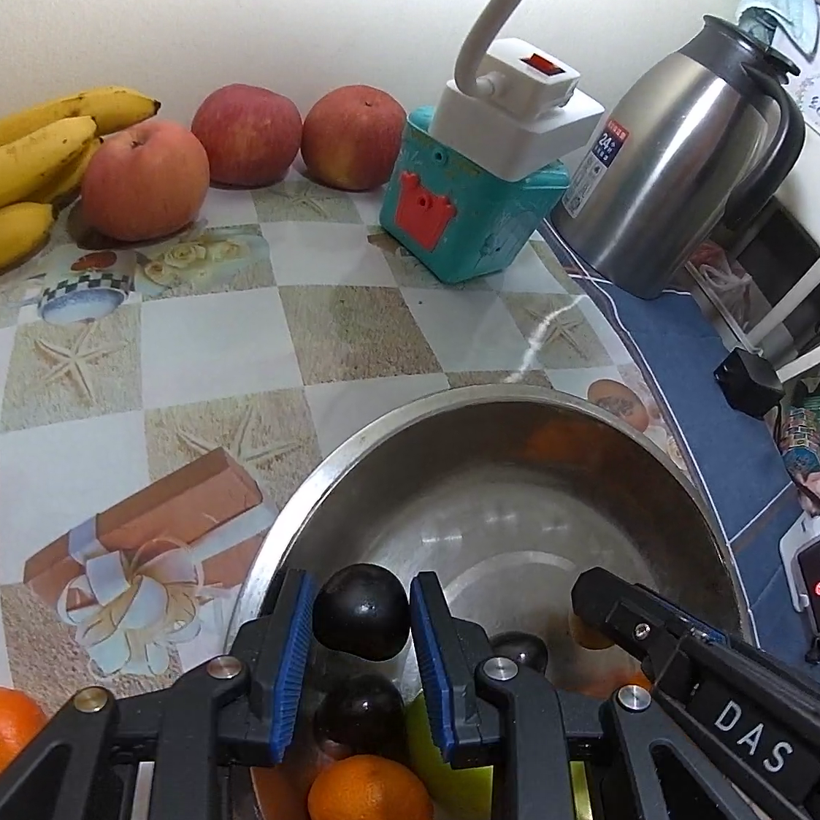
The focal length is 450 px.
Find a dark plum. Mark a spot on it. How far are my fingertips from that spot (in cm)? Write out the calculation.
Where the fingertips would meet: at (355, 581), depth: about 13.1 cm
Dark plum: at (361, 612), depth: about 11.3 cm
Forward = object depth - fingertip depth = 11.3 - 13.1 = -1.8 cm
Right of the fingertips: about 0.2 cm
Down from the fingertips: about 0.4 cm
Distance = sqrt(forward^2 + right^2 + down^2) = sqrt((-1.8)^2 + 0.2^2 + 0.4^2) = 1.9 cm
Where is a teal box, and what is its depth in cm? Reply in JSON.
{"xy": [466, 214], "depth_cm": 19.7}
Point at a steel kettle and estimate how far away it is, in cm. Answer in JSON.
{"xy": [677, 170], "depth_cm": 21.5}
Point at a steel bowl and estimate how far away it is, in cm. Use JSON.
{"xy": [422, 411], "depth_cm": 15.3}
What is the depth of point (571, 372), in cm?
23.3
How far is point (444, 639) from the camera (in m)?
0.087
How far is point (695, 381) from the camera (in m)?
0.276
